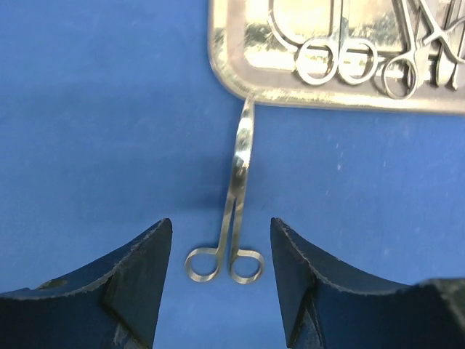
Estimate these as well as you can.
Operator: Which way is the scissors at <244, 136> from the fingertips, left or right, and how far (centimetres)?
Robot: Just about 1.3cm to the right.
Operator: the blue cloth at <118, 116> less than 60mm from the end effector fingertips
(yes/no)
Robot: No.
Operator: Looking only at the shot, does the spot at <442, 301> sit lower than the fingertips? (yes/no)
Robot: Yes.
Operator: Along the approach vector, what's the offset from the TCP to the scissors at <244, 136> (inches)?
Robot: 2.4in ahead.
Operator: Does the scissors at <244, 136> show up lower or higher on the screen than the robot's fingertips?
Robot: The scissors at <244, 136> is higher in the camera image.
